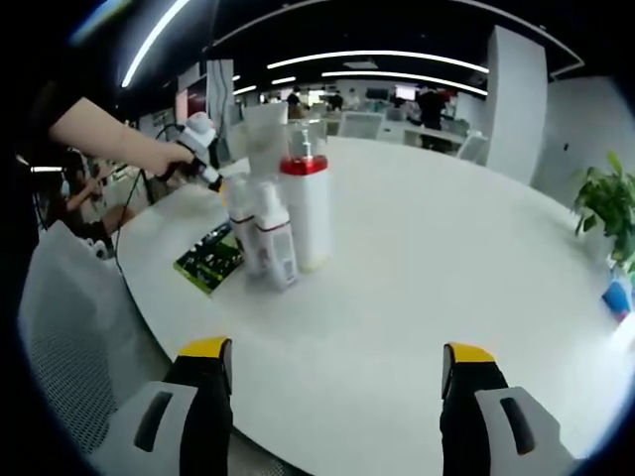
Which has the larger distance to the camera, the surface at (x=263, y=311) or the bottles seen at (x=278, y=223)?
The surface at (x=263, y=311).
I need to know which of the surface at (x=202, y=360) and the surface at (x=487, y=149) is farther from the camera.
The surface at (x=487, y=149).
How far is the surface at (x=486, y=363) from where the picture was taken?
About 6.6 centimeters.
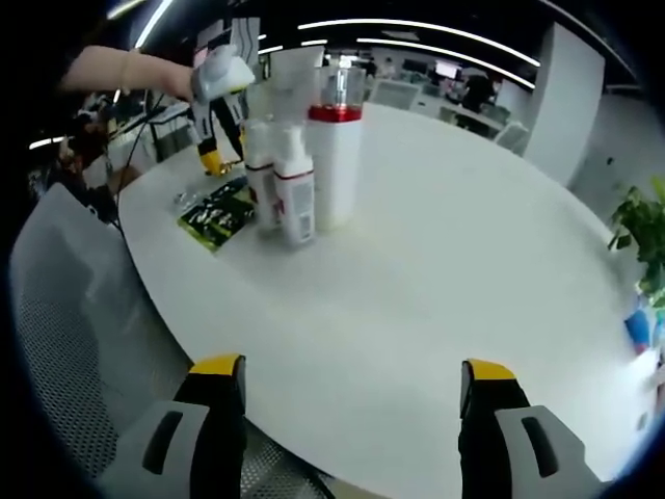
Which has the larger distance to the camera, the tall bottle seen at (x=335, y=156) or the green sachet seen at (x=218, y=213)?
The green sachet.
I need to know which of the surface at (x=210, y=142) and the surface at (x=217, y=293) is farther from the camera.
The surface at (x=210, y=142).
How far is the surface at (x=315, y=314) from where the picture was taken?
About 17.2 centimeters.
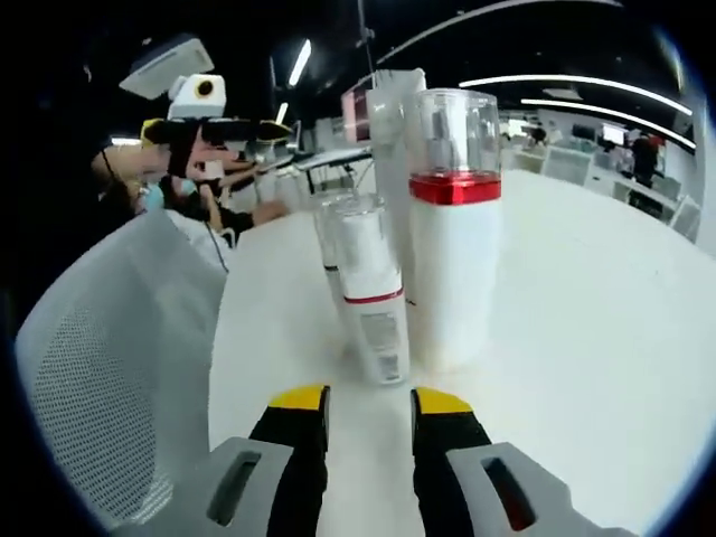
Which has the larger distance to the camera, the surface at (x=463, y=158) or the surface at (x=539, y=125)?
The surface at (x=539, y=125).
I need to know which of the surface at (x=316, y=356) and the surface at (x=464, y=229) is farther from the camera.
The surface at (x=316, y=356).
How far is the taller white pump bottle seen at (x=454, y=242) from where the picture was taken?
About 9.5 centimeters.
